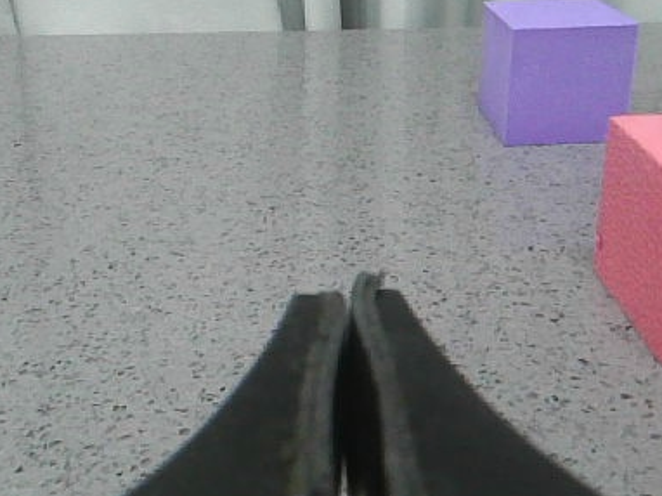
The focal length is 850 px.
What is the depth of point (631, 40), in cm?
40.5
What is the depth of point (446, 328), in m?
0.28
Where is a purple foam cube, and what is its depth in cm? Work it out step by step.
Location: (560, 54)
Edges: (482, 71), (633, 71)
Apparent size = 633 - 482 = 151 px
Physical size ≈ 7.7 cm
Distance from the camera = focal length · physical size / apparent size = 850 · 7.7 / 151 = 43.3 cm
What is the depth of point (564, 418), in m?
0.24
